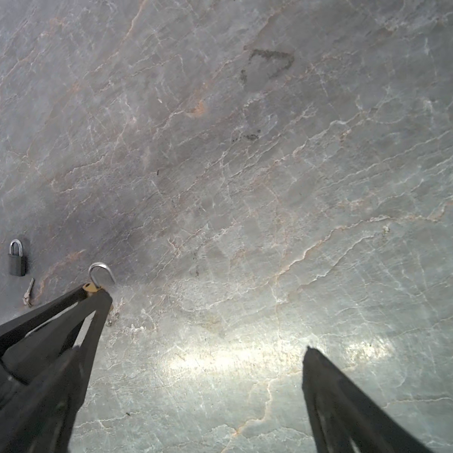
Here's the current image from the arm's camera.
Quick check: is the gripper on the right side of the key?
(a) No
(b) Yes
(b) Yes
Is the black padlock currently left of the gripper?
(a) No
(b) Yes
(b) Yes
